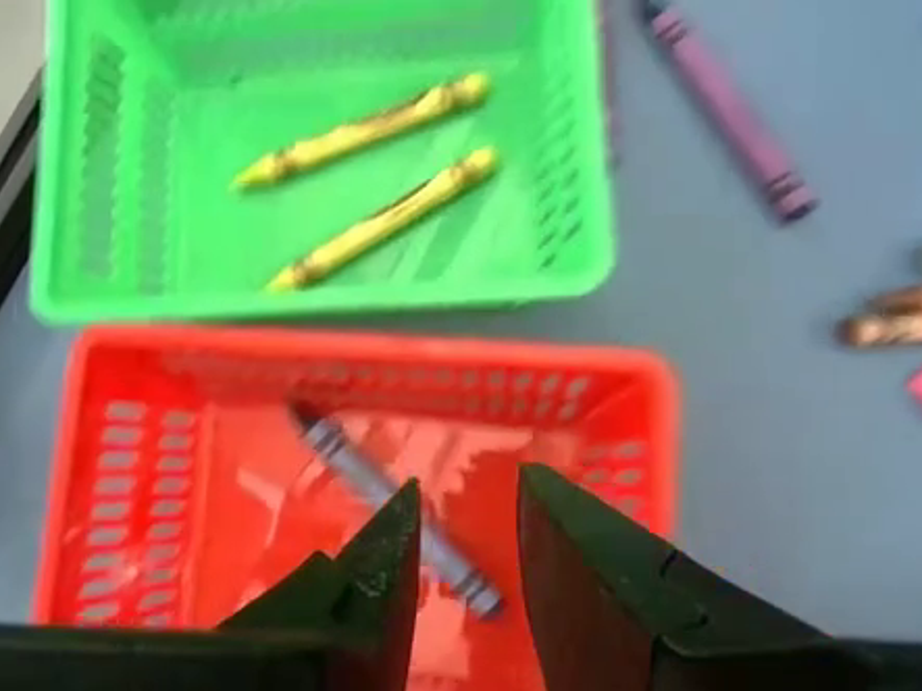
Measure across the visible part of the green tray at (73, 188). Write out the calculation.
Real span ≈ 15.3 cm
Opposite edges: (40, 162), (606, 162)
Span in the image = 606 - 40 = 566 px
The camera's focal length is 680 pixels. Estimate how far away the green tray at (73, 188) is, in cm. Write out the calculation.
Distance = focal length · real span / span in the image = 680 · 15.3 / 566 = 18.4 cm
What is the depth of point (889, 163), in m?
0.20
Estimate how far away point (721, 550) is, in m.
0.20
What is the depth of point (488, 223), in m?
0.22
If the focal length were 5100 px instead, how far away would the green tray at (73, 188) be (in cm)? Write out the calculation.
Distance = focal length · real span / span in the image = 5100 · 15.3 / 566 = 137.9 cm
